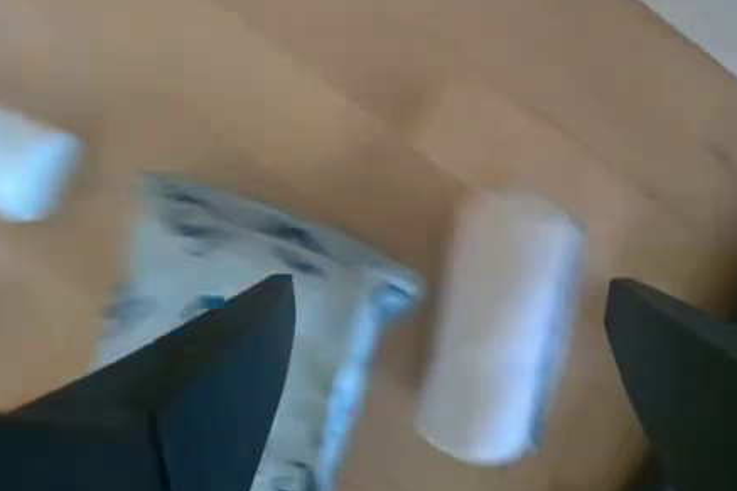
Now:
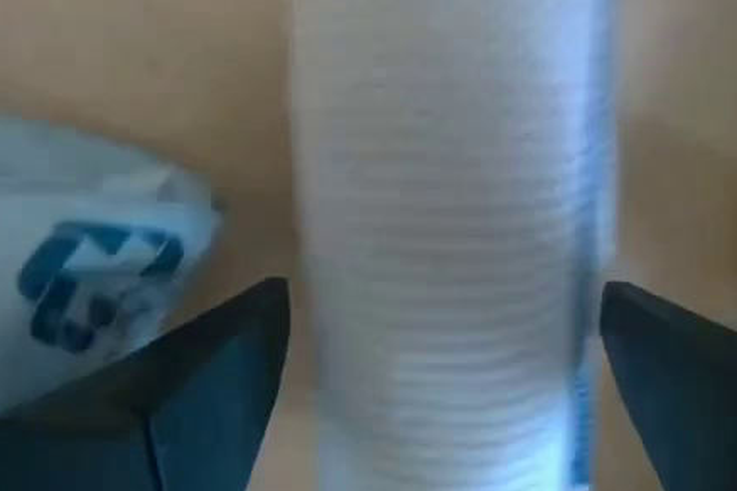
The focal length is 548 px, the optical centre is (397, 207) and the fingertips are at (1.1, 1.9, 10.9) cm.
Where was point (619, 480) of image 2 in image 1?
[548, 455]
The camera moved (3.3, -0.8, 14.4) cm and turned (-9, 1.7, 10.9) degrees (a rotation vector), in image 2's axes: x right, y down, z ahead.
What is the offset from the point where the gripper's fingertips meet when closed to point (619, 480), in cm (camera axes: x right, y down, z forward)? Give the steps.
Same point in image 1: (548, 455)
Lens distortion: small
Without the rotation = (548, 455) rotated by (9, -1.7, -10.9) degrees = (557, 327)
Parallax in y = 327 − 480 = -153 px
Pixels from centre = 327 − 207 = 120 px
Depth = (focal length × move down − pixels from centre × move ahead) ÷ parallax = (548 × (-0.8) − 120 × 14.4) ÷ (-153) = (-438.4 − 1728) ÷ (-153) = -2166.4 ÷ (-153) = 14.2 cm
Right of the camera = (x − centre x) × depth ÷ focal length = (619 − 397) × 14.2 ÷ 548 = 5.8 cm
Down from the camera = (y − centre y) × depth ÷ focal length = (480 − 207) × 14.2 ÷ 548 = 7.1 cm
From the fingertips = (right, down, depth) − fingertips = (5.8, 7.1, 14.2) − (1.1, 1.9, 10.9) = (4.7, 5.2, 3.3) cm
Between the fingers? no
